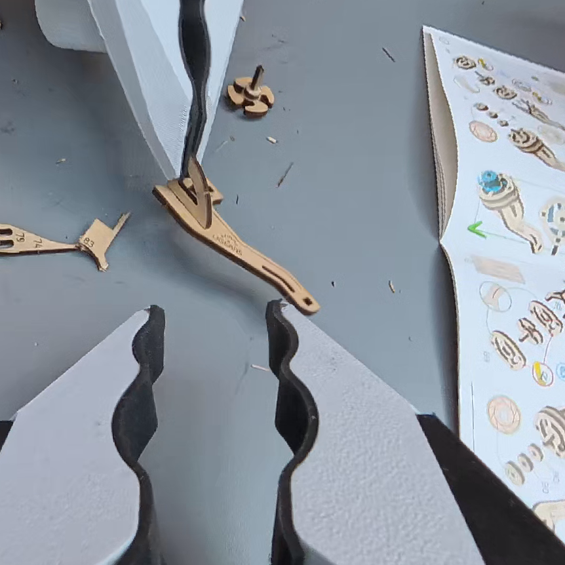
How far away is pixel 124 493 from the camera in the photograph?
0.07m

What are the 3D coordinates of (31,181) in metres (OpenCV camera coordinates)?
(-0.097, -0.037, 0.199)

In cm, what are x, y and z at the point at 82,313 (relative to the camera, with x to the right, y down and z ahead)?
(-7.1, 1.2, 17.8)

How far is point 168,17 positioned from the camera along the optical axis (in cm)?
16.5

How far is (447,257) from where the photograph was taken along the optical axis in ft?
0.81

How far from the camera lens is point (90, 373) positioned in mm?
101

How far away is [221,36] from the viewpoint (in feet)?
0.60

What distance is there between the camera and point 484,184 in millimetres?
259

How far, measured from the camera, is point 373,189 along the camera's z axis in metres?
0.26

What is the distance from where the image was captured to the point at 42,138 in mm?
211

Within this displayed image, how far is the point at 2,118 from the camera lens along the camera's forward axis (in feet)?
0.69

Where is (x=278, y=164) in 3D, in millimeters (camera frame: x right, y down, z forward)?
(-5, -49, 247)
